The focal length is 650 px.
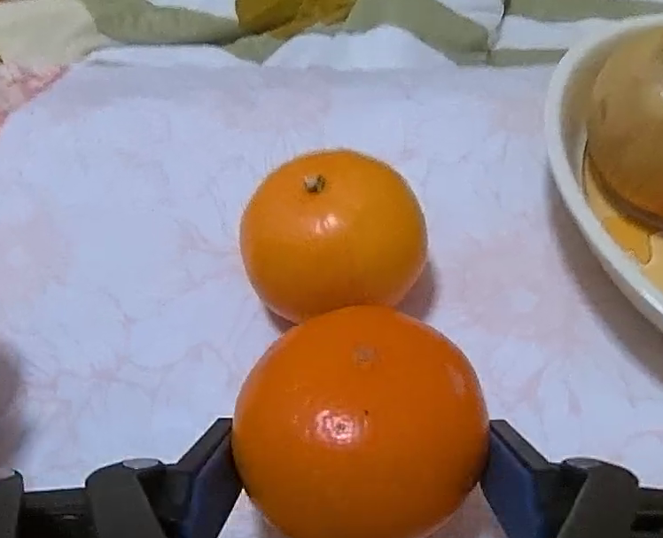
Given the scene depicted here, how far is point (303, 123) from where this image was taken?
11.07 inches

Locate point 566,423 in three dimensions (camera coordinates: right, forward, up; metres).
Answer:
(0.072, 0.191, -0.048)

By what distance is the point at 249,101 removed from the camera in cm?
29.6

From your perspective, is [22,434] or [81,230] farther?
[81,230]

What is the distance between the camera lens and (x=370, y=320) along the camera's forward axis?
13.5 centimetres

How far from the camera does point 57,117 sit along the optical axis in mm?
305

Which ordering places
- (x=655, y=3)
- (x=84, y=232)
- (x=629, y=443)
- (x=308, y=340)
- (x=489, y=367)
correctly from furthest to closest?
(x=655, y=3) > (x=84, y=232) > (x=489, y=367) > (x=629, y=443) > (x=308, y=340)

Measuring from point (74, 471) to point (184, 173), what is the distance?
5.13 inches

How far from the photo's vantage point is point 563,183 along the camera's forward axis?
0.674 ft

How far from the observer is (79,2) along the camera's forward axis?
2.158ft

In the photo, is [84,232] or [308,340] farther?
[84,232]

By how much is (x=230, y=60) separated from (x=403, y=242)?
1.685 feet

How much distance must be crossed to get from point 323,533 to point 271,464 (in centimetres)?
1.6

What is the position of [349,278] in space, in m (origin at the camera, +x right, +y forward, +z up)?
(0.005, 0.191, -0.003)

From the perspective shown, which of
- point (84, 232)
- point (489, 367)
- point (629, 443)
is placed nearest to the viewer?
point (629, 443)

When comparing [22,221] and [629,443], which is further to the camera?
[22,221]

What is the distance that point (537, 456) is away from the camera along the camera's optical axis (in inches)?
4.45

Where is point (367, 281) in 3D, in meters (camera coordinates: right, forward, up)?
(0.010, 0.192, -0.004)

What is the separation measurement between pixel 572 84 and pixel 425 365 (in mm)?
163

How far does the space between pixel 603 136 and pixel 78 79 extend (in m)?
0.28

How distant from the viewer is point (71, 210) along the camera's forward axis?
0.26 meters

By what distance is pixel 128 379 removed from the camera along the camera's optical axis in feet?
0.70
